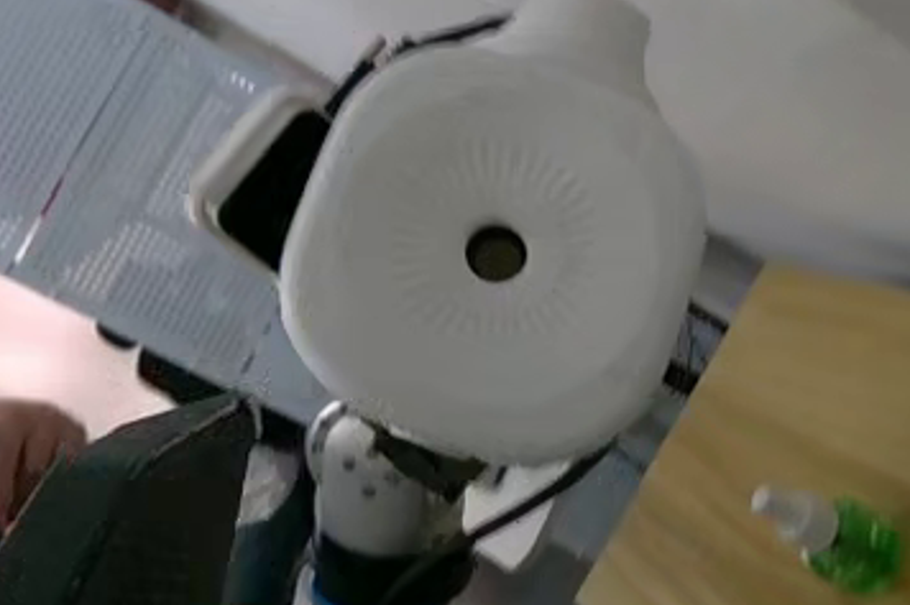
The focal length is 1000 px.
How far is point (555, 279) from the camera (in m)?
0.125
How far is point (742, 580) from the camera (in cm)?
66.9
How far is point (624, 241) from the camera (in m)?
0.123
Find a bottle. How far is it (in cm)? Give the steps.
Location: (849, 545)
Endpoints: (756, 498), (897, 568)
Size in pixels = √((897 − 756)² + (568 − 498)²) = 157 px
Physical size ≈ 8.8 cm
Distance = focal length × physical size ÷ size in pixels = 1000 × 8.8 ÷ 157 = 56.1 cm
